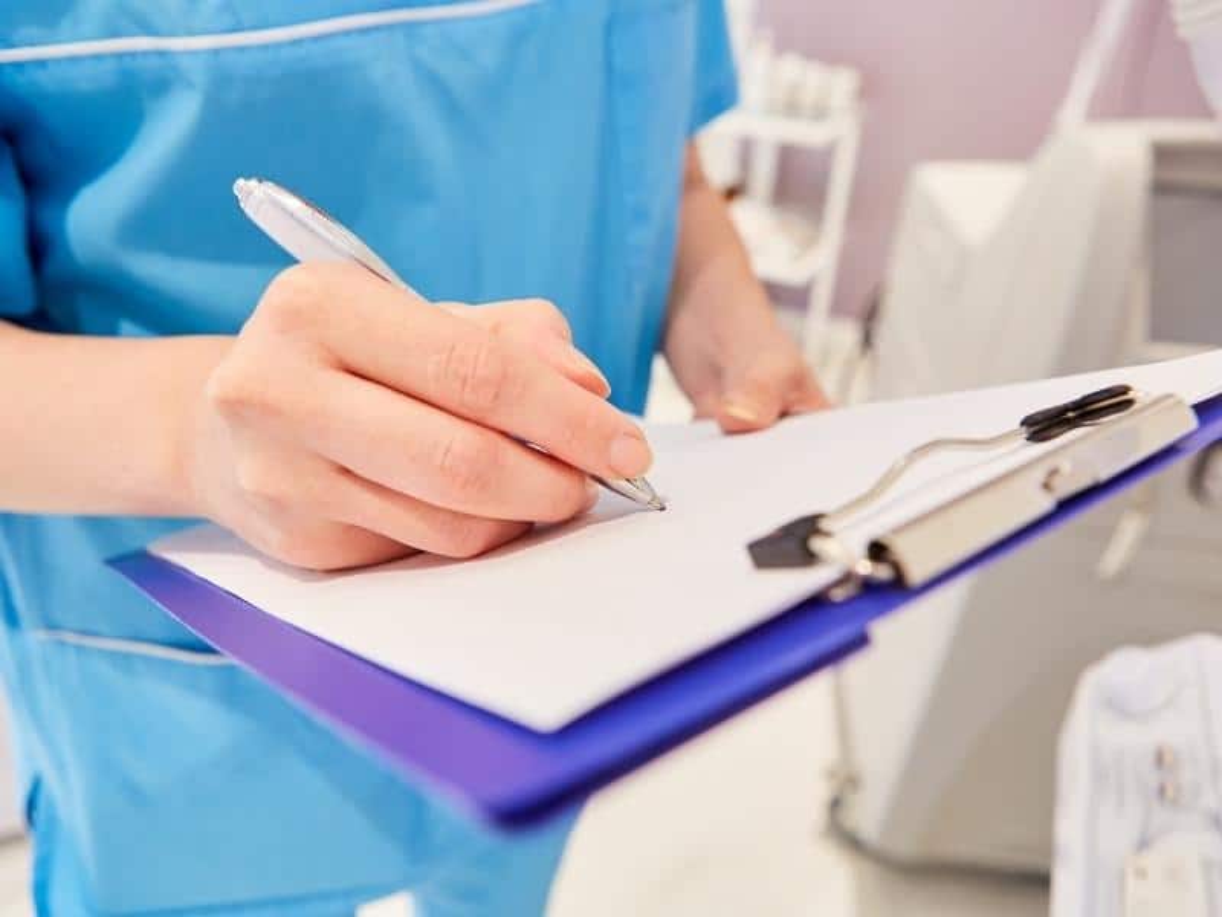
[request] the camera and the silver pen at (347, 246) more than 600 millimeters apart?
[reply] No.
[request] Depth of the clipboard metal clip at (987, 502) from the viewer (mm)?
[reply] 365 millimeters.
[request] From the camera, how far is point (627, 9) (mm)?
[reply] 522 millimeters.
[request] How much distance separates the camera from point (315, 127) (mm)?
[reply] 472 millimeters.
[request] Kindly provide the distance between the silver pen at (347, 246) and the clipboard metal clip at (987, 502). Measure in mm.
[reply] 163 millimeters.
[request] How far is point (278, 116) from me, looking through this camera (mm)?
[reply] 465 millimeters.
